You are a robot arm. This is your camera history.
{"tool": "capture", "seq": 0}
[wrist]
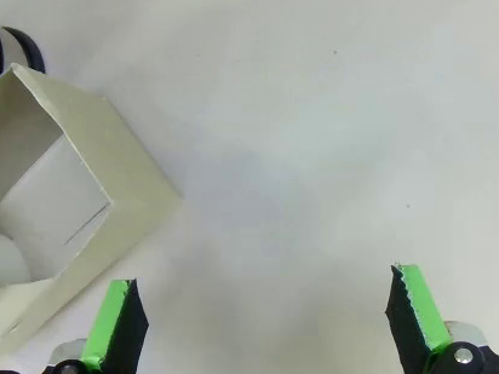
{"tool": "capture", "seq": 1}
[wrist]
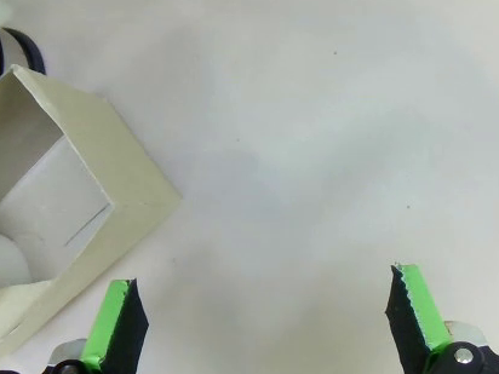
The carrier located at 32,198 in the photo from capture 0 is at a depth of 26.8 centimetres.
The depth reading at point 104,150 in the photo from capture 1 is 19.6 centimetres.
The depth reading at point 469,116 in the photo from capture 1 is 22.7 centimetres.
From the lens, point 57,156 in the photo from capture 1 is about 26.6 centimetres away.
